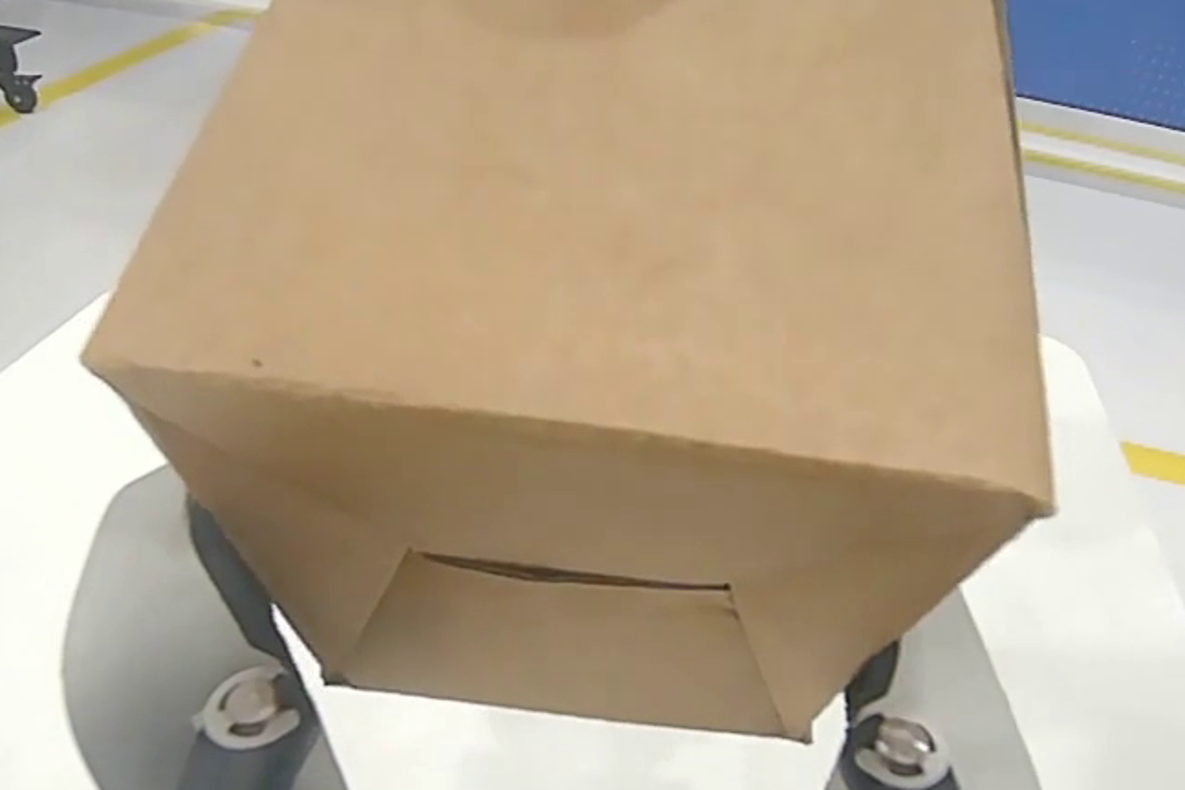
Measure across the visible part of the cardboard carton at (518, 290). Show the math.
Physical size ≈ 8.2 cm
Endpoints: (142, 242), (1038, 358)
Size in pixels = √((1038 - 142)² + (358 - 242)²) = 903 px
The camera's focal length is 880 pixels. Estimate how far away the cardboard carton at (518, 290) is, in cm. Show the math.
Distance = focal length × physical size / size in pixels = 880 × 8.2 / 903 = 8.0 cm
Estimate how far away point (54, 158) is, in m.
1.962
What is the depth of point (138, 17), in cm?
275.8
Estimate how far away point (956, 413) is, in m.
0.074
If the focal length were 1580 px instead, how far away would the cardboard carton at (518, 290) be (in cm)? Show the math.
Distance = focal length × physical size / size in pixels = 1580 × 8.2 / 903 = 14.3 cm
